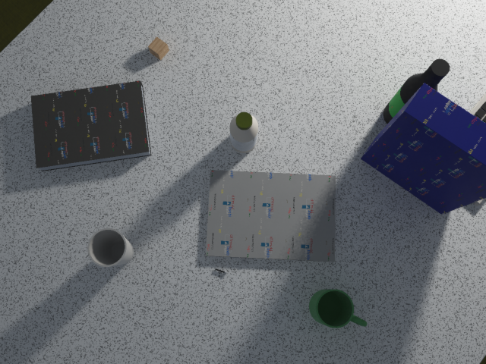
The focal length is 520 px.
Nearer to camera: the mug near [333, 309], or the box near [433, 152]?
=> box
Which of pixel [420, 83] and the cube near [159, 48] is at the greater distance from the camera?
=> cube near [159, 48]
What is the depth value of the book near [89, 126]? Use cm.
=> 102.2
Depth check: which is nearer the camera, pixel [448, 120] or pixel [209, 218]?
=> pixel [448, 120]
